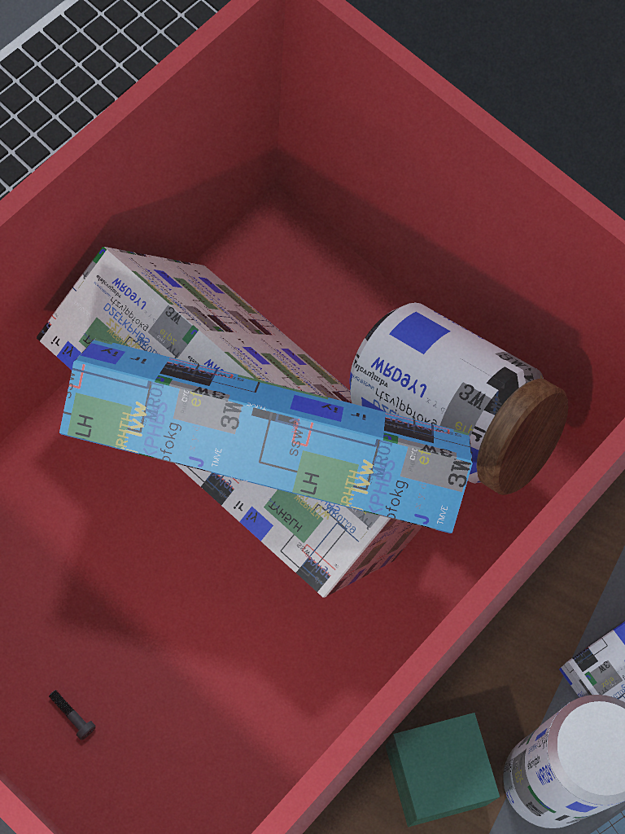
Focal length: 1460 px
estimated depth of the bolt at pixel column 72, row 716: 825 millimeters
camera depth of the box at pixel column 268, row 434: 694 millimeters
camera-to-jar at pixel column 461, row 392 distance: 780 millimeters
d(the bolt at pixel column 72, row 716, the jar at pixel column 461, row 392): 285 millimeters
